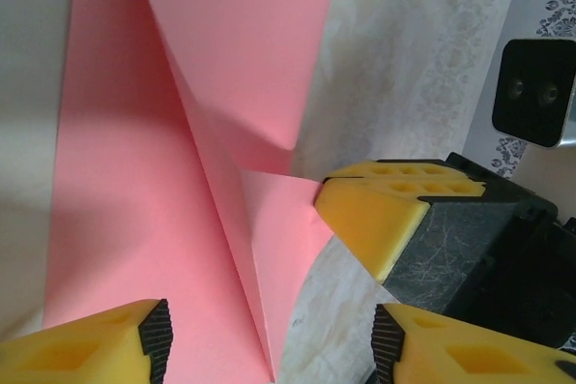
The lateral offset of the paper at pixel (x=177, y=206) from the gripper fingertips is 0.029 m left.
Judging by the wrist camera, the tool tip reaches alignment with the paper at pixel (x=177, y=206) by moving up.
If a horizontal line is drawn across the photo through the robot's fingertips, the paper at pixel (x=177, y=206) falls above it.
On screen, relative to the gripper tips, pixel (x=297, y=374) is lower.
